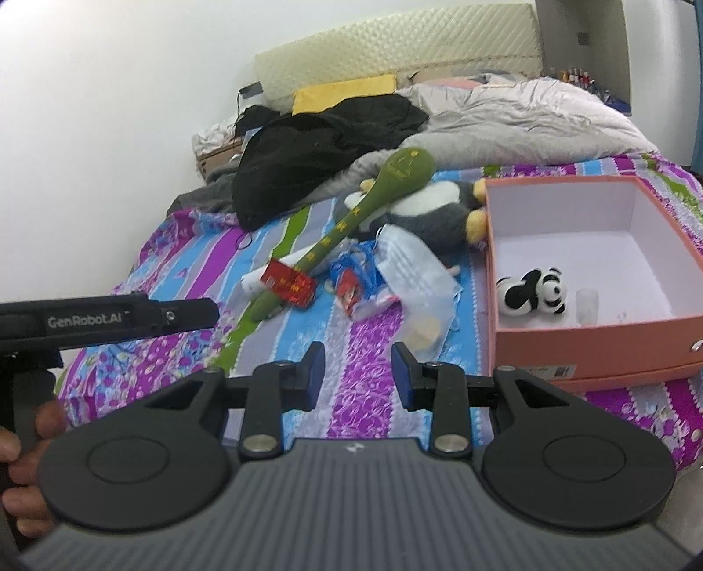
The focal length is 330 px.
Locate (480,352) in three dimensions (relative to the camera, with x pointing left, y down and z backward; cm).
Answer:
(-16.0, 10.5, -39.3)

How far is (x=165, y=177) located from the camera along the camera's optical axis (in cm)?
161.2

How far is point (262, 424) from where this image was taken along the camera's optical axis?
0.063 meters

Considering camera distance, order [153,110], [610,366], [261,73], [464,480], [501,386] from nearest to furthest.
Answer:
[464,480] < [501,386] < [610,366] < [153,110] < [261,73]

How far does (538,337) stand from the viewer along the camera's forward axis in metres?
0.269

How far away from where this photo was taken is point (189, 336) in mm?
550

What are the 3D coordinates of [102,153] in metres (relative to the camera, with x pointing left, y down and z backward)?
(1.261, -0.583, -1.168)

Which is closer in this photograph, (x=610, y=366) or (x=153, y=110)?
(x=610, y=366)

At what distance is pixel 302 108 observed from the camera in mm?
1741

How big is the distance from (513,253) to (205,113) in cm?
219.4

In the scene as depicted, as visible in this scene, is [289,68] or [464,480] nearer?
[464,480]

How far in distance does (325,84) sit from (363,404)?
1.940 metres

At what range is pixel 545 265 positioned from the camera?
48.3 cm

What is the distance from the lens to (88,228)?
3.682ft

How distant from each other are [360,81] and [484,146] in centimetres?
135.4

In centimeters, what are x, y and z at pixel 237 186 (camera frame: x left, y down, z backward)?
(33.9, -24.3, -86.5)

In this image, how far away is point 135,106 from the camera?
52.47 inches

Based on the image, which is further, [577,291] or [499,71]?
[499,71]

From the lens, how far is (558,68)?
1488mm

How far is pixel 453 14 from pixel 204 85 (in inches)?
68.12

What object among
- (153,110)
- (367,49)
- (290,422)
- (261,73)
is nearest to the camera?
(290,422)

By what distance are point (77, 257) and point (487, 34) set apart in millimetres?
2494

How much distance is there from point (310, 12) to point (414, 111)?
52.71 inches
